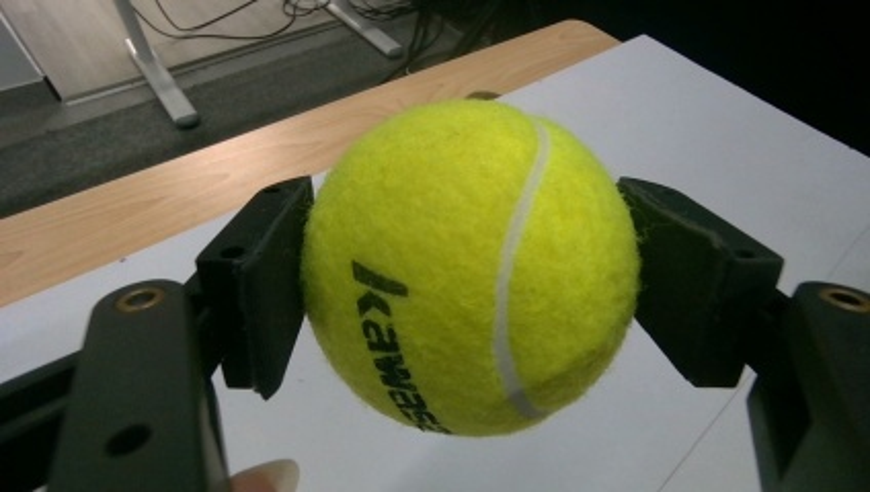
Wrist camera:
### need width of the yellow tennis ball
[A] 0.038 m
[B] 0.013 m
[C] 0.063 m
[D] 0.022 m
[C] 0.063 m

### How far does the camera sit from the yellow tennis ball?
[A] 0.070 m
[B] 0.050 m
[A] 0.070 m

